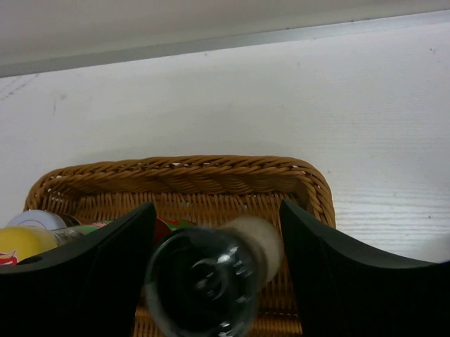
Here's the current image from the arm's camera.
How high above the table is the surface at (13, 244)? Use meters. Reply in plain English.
It's 0.197 m up.
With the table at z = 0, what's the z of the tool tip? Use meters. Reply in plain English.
I'd estimate 0.138 m.
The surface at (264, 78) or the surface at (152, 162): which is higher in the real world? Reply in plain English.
It's the surface at (152, 162).
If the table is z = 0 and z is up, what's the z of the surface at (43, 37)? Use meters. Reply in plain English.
It's 0.027 m up.
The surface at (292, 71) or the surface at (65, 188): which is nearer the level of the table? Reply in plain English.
The surface at (292, 71) is lower.
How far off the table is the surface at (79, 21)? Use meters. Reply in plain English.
Its height is 0.042 m.
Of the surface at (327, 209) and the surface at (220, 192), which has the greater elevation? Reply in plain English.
The surface at (327, 209) is higher.
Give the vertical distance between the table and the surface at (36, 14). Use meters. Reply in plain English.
It's 0.064 m up.
